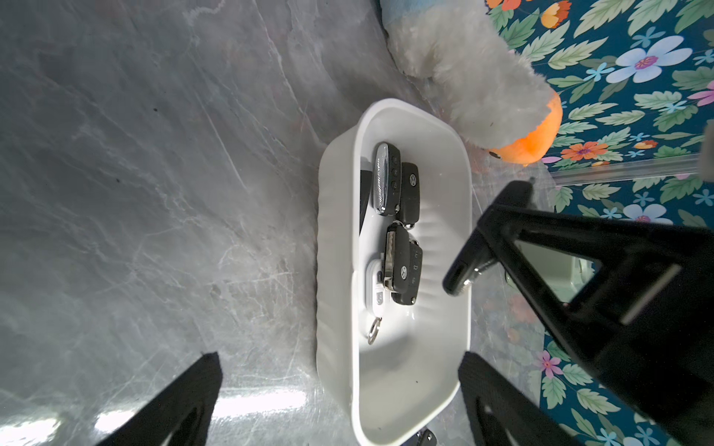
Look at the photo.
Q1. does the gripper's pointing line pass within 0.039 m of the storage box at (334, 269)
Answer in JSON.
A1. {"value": true}

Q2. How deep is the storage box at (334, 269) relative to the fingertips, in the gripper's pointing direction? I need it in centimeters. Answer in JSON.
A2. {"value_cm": 8.7}

